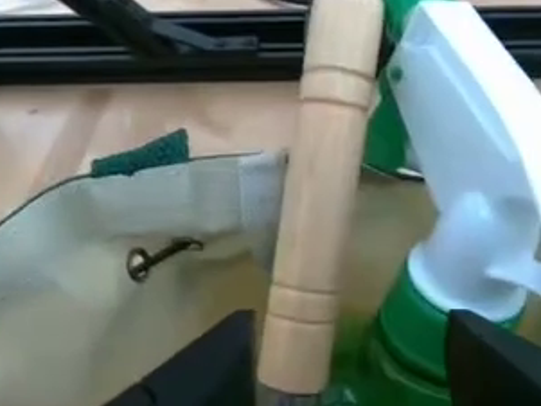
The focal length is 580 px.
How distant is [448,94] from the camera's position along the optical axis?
11.9 cm

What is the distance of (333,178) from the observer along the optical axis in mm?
134

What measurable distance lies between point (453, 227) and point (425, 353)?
31mm

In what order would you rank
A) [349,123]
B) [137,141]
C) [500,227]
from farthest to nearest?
1. [137,141]
2. [349,123]
3. [500,227]

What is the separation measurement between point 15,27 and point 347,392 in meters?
0.437

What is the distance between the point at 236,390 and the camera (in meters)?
0.084

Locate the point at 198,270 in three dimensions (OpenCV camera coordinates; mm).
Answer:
(-21, 20, 169)

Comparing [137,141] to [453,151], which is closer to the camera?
[453,151]

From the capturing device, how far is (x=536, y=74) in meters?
0.417

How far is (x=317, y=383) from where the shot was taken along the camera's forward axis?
0.131 meters

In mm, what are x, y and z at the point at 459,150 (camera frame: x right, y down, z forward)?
(39, -11, 119)

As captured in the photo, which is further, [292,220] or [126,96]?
[126,96]

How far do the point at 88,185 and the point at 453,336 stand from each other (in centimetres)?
9.7

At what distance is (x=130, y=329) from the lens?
162 mm

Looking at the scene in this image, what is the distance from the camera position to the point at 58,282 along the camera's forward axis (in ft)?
0.480

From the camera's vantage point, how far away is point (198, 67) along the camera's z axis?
0.440 m

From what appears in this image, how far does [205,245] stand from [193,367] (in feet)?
0.288

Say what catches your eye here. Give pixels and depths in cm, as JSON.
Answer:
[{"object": "wooden tool handle", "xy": [308, 176], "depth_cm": 13.5}]
